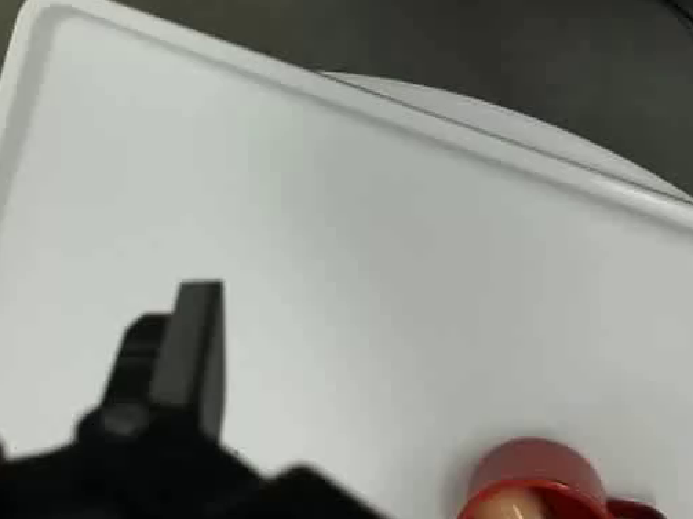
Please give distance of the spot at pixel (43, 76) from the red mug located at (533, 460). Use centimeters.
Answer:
39 centimeters or so.
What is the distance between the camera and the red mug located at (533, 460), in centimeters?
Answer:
Its depth is about 58 centimeters.
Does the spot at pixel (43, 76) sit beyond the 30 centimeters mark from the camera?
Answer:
Yes
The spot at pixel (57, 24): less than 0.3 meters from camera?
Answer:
No
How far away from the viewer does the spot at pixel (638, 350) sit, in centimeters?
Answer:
I'd say 60 centimeters.
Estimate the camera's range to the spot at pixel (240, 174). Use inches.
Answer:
Approximately 25 inches.
